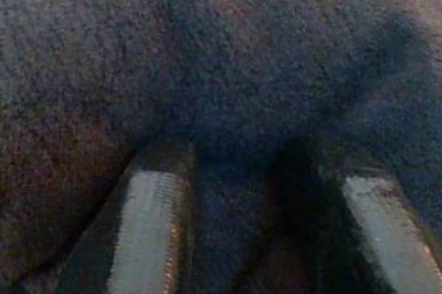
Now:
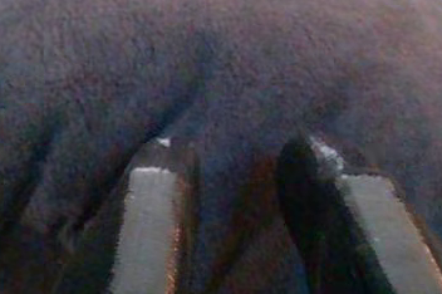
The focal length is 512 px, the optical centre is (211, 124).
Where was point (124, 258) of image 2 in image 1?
on the gripper
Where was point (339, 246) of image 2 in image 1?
on the gripper
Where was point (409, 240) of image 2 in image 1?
on the gripper
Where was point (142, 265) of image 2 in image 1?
on the gripper
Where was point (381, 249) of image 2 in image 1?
on the gripper
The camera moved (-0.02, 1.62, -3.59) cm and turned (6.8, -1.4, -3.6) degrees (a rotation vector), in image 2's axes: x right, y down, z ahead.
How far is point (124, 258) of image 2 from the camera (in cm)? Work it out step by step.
Same point in image 1: it moves with the camera, so can't triangulate
Estimated depth ≈ 6.3 cm
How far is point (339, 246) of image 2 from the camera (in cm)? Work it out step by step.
Same point in image 1: it moves with the camera, so can't triangulate
Estimated depth ≈ 7.0 cm
